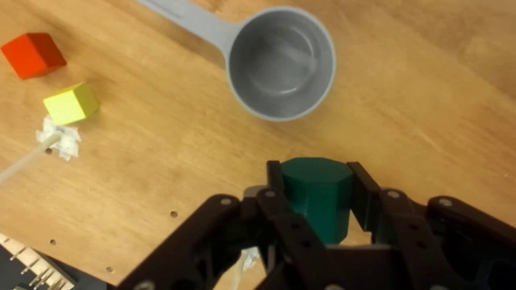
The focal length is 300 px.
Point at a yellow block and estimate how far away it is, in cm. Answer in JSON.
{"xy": [70, 105], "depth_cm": 28.7}
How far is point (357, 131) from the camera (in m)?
0.309
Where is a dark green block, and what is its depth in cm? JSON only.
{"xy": [320, 201], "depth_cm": 14.0}
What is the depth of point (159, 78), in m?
0.302
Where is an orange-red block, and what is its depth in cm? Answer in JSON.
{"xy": [30, 56], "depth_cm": 27.2}
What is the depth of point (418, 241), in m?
0.090
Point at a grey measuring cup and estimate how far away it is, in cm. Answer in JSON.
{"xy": [278, 112], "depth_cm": 25.7}
